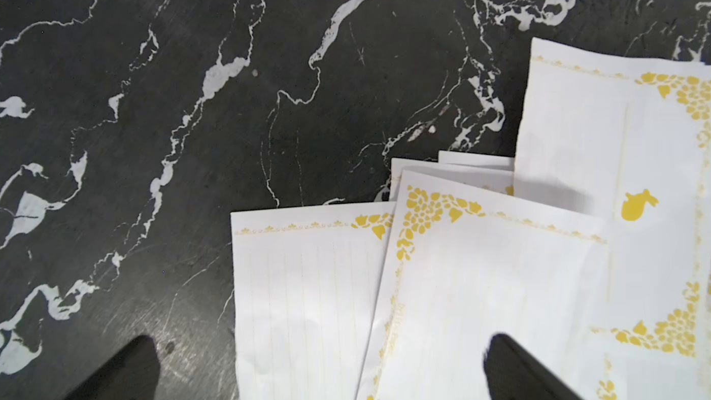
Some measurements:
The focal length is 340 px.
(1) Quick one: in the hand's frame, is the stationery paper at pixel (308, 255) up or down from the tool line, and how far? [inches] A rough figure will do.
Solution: down: 1
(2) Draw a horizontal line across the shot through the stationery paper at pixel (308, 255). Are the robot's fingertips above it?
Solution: no
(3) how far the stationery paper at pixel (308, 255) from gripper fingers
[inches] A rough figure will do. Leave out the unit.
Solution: 3
